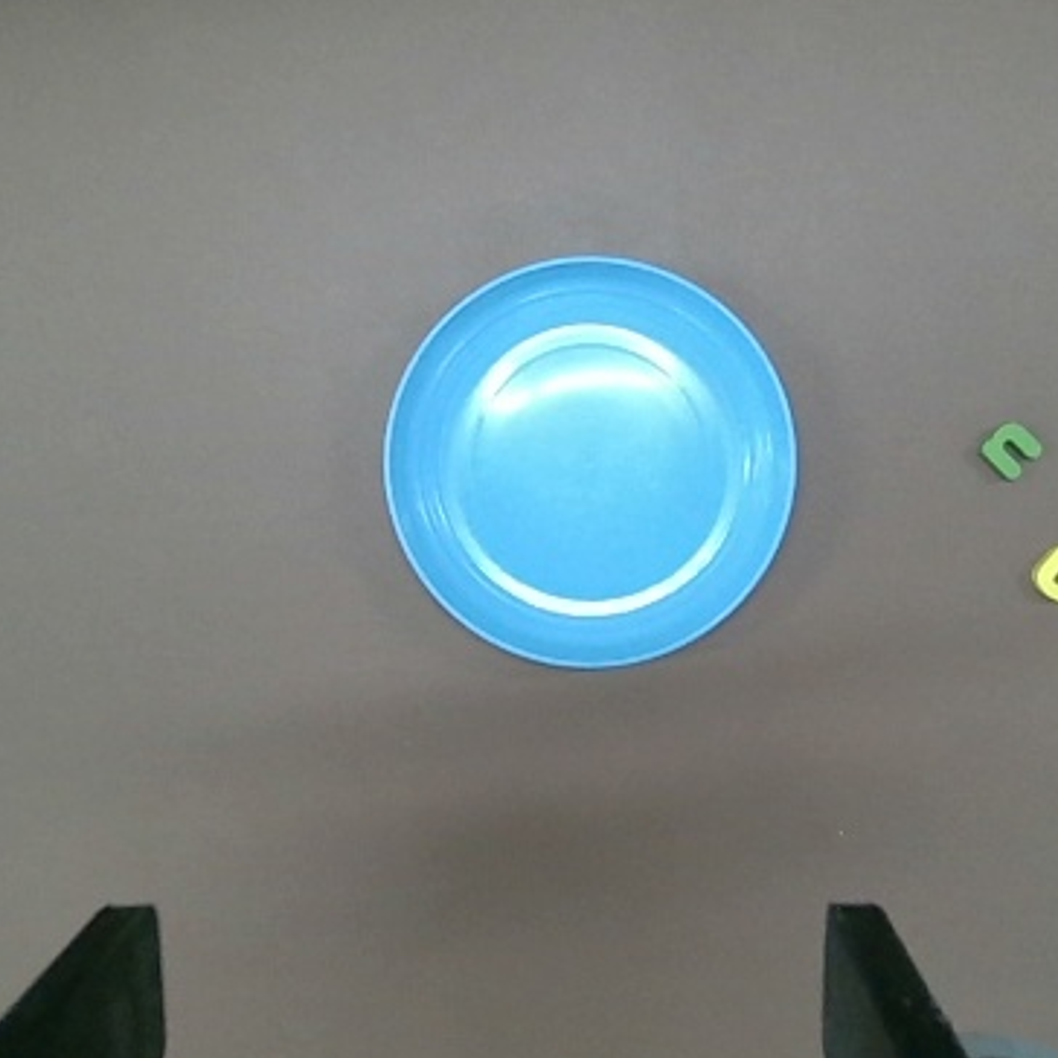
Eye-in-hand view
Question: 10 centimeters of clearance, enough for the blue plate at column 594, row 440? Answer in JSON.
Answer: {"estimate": false}

